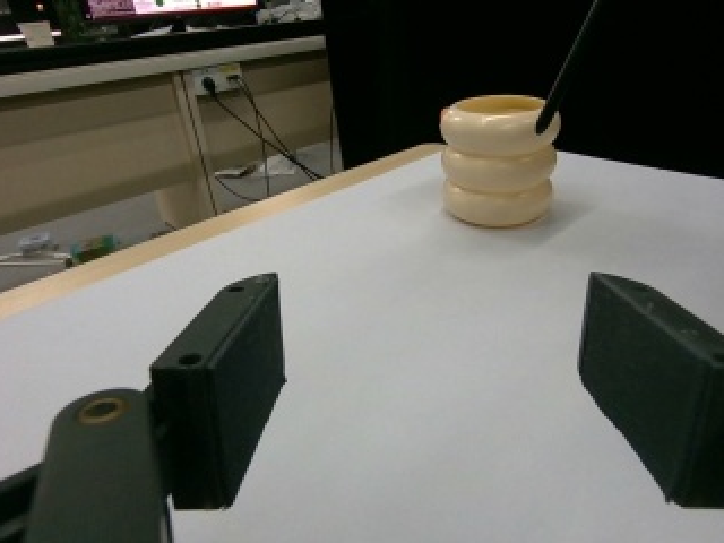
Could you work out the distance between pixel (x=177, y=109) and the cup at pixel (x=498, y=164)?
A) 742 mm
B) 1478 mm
B
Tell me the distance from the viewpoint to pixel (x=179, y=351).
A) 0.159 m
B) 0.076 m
B
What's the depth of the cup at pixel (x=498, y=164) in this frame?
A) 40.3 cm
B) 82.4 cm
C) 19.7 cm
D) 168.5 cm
A
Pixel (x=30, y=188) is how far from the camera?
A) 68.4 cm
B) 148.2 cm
B
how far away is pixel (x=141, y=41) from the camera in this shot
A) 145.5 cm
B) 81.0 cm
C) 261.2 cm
A
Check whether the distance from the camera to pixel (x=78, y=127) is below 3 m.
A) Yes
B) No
A
